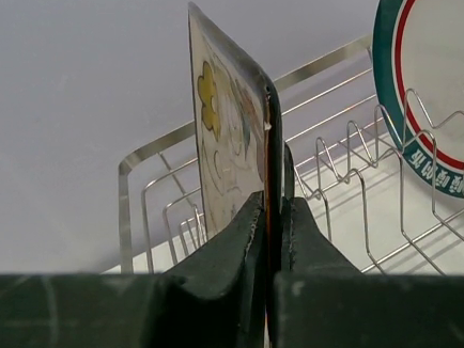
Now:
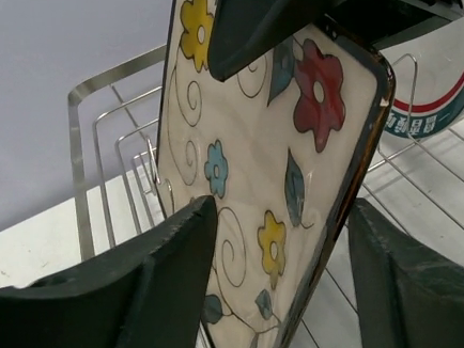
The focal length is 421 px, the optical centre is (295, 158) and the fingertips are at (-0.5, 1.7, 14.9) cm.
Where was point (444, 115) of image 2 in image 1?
out of view
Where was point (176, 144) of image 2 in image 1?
[216, 212]
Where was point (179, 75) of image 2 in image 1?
[206, 147]
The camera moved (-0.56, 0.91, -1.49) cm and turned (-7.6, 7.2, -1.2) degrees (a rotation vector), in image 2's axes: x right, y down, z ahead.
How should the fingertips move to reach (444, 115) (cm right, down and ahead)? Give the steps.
Same point in image 1: out of view, so can't triangulate
Depth ~ 31.2 cm
Right of the camera = (x - centre x) * depth / focal length = (444 - 295) * 31.2 / 421 = 11.0 cm
Down from the camera = (y - centre y) * depth / focal length = (115 - 158) * 31.2 / 421 = -3.2 cm
Offset = (right, down, depth) - fingertips = (11.0, -3.2, 31.2) - (-0.5, 1.7, 14.9) = (11.5, -4.9, 16.3) cm
If I closed now, would that point be between the fingertips? no
